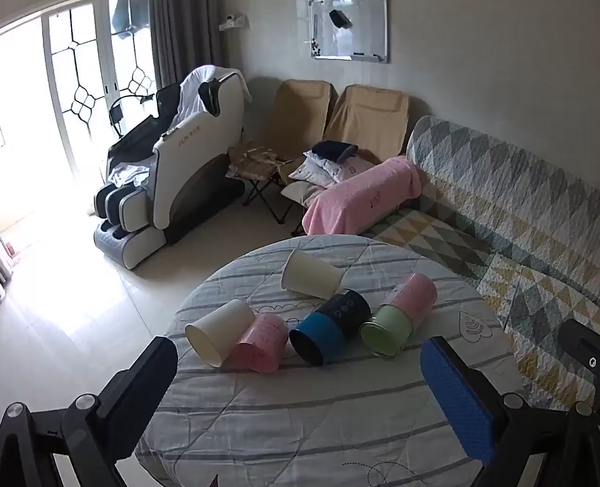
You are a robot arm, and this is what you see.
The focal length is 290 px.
depth from camera for point (379, 45)
I need it in feet. Roughly is fine. 5 ft
Check whether the distance from the camera to point (409, 356) is below 0.94 ft. no
Given point (364, 83) and point (190, 66), return the one farther from the camera. point (190, 66)
Can you tell how far point (217, 238) is from the camera? I need it in feet. Roughly is fine. 6 ft
What's the distance to point (131, 311) from the camera position? I need it in feet. Roughly is fine. 5 ft
Judging from the image, how far is point (190, 66) from point (409, 356)? I need it in feet. Roughly is fine. 9 ft
Estimate the distance from the camera to point (412, 243). I need it in feet. Roughly is fine. 4 ft
